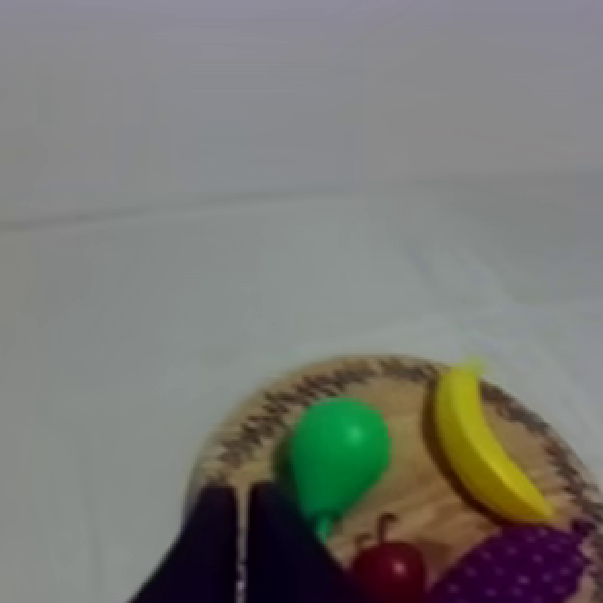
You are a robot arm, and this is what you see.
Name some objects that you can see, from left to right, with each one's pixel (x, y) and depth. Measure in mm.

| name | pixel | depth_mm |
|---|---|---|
| green toy pear | [340, 447] | 494 |
| yellow toy banana | [467, 442] | 540 |

